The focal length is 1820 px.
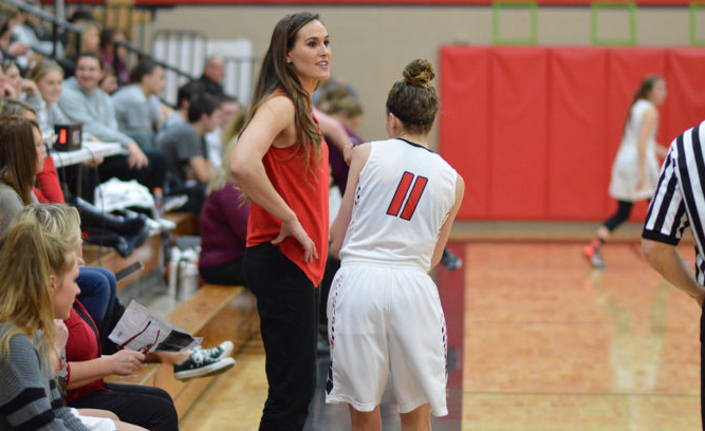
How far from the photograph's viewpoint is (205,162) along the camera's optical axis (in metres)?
13.8

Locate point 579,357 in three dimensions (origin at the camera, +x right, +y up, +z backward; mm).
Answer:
(1182, -740, -9458)

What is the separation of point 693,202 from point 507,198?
16.0 metres

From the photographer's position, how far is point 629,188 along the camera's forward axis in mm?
15580

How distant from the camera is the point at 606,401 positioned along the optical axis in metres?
7.93

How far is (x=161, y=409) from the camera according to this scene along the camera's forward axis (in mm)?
5294

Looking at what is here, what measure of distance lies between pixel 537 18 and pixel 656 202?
1649 centimetres

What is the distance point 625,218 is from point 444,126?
5057 millimetres

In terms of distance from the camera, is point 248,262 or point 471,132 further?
point 471,132

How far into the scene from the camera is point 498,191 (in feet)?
66.0

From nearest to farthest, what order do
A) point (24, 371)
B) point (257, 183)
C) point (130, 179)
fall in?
point (24, 371) → point (257, 183) → point (130, 179)

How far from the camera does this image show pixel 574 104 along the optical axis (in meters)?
19.8

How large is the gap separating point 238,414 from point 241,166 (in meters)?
3.07

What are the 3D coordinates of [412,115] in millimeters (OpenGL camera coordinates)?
(163, 270, -4910)

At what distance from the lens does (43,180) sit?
295 inches

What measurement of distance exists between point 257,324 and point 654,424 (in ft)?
11.5

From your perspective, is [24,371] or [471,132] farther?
[471,132]

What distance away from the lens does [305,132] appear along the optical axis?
489 cm

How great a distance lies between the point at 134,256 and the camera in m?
9.81

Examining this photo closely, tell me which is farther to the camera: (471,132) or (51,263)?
(471,132)

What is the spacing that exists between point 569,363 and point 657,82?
21.2ft

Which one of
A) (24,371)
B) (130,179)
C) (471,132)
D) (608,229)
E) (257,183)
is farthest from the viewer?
(471,132)

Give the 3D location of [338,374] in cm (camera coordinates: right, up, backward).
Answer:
(-4, -43, -489)
